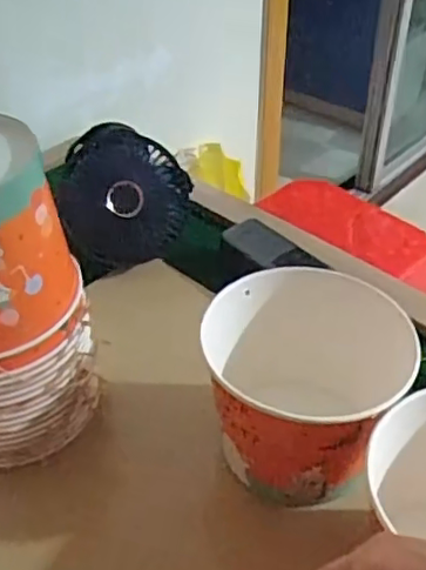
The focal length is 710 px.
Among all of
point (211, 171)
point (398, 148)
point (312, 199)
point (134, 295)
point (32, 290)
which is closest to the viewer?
point (32, 290)

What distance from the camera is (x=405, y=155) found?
7.959 ft

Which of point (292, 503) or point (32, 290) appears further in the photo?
point (292, 503)

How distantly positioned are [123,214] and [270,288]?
0.241m

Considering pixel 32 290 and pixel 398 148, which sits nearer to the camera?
pixel 32 290

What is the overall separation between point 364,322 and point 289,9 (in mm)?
1866

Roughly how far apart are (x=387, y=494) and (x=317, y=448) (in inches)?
3.69

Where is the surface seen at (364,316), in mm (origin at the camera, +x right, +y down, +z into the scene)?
(133, 28, 639)

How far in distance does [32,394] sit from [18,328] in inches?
2.72

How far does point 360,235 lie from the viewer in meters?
1.111

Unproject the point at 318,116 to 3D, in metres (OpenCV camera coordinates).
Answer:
(0.375, -0.598, 2.573)

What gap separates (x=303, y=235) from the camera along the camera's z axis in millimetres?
877

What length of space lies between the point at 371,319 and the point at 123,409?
0.243 m

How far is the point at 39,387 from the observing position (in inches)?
22.47

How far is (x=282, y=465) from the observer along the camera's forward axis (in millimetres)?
551

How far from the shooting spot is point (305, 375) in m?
0.676

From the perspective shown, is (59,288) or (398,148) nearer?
(59,288)

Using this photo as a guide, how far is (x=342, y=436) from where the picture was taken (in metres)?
0.508

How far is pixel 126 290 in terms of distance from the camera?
814 millimetres

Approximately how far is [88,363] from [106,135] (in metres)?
0.347

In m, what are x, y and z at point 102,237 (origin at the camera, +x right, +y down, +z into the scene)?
(-0.131, -0.056, 0.835)

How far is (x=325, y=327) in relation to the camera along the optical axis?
0.648 meters

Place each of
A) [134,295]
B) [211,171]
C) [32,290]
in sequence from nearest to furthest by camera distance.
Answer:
[32,290] < [134,295] < [211,171]
